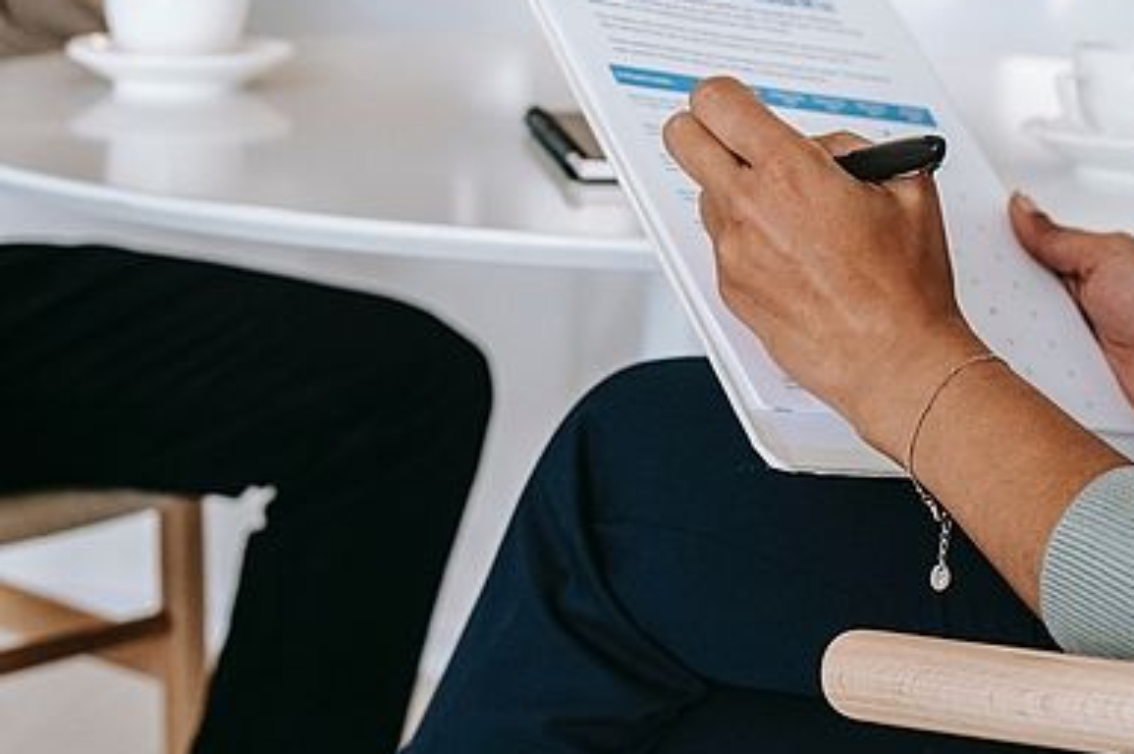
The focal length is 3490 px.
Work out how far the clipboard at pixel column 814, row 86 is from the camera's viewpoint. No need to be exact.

Looking through the camera, the clipboard at pixel column 814, row 86 is about 171 cm away.

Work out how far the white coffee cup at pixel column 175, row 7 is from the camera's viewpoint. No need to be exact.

Looking through the camera, the white coffee cup at pixel column 175, row 7 is about 196 cm away.

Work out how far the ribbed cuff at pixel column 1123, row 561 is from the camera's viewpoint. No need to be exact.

Looking through the camera, the ribbed cuff at pixel column 1123, row 561 is about 134 cm away.

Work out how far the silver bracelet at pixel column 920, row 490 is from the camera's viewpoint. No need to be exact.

Looking through the camera, the silver bracelet at pixel column 920, row 490 is about 145 cm away.

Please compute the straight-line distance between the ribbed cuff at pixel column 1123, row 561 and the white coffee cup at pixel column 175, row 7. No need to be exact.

Measured point to point, the ribbed cuff at pixel column 1123, row 561 and the white coffee cup at pixel column 175, row 7 are 82 cm apart.

